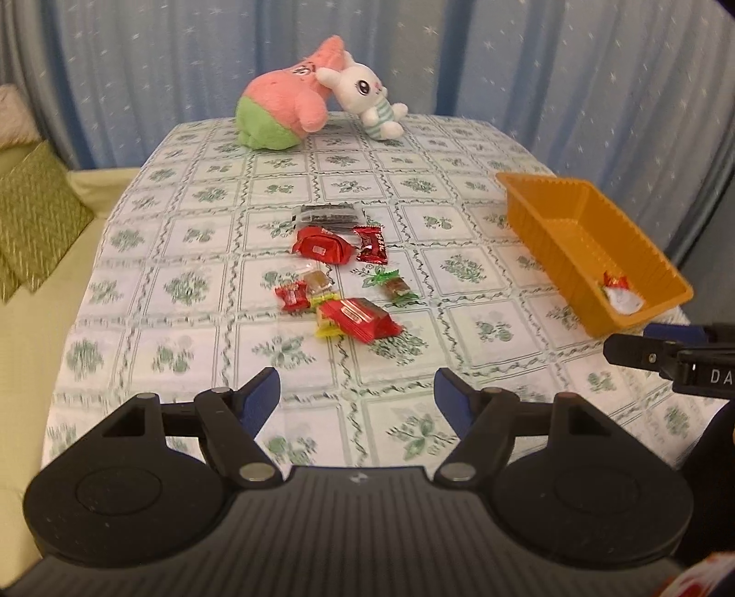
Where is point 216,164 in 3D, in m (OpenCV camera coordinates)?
(-0.233, -0.207, 0.504)

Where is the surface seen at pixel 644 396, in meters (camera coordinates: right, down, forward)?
(0.312, 0.115, 0.264)

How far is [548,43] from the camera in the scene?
650 millimetres

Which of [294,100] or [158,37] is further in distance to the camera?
[158,37]

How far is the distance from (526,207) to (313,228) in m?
0.252

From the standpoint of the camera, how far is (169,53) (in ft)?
2.244

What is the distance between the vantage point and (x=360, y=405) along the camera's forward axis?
0.847 ft

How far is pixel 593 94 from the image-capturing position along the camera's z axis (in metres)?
0.688

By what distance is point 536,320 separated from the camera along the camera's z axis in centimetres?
33.0

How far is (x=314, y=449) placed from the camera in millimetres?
231

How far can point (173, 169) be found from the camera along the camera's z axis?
49.0cm

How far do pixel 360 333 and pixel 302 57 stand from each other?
2.594ft

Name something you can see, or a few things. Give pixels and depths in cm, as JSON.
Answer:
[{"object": "table", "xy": [184, 257], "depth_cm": 35.3}, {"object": "green-wrapped candy", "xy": [396, 287], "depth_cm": 33.1}, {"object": "white rabbit plush", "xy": [370, 99], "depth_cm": 53.4}, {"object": "dark packet", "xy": [329, 215], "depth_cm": 39.2}, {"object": "red candy", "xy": [372, 244], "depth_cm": 37.0}]

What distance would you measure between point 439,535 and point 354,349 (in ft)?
0.822

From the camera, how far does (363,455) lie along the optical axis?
230 millimetres

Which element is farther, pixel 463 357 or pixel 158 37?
pixel 158 37

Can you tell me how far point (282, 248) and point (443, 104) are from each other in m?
0.710

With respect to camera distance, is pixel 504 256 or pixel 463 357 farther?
pixel 504 256
